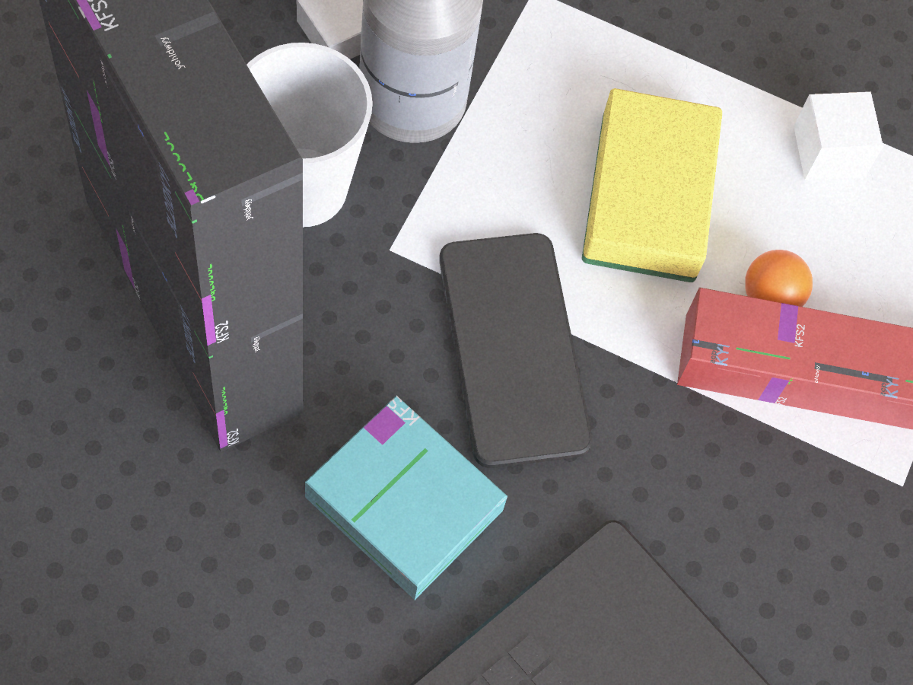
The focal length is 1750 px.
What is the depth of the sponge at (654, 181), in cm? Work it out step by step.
Physical size ≈ 11.2 cm
Opposite edges: (641, 272), (667, 98)
Size in the image = √((667 - 641)² + (272 - 98)²) = 176 px
Depth = focal length · physical size / size in the image = 1750 · 11.2 / 176 = 111.4 cm
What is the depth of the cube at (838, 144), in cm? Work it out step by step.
Physical size ≈ 5.3 cm
Opposite edges: (836, 93), (840, 178)
Size in the image = √((840 - 836)² + (178 - 93)²) = 85 px
Depth = focal length · physical size / size in the image = 1750 · 5.3 / 85 = 109.1 cm
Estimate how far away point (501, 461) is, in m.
0.99
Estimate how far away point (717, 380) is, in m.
1.01
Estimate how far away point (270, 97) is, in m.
1.02
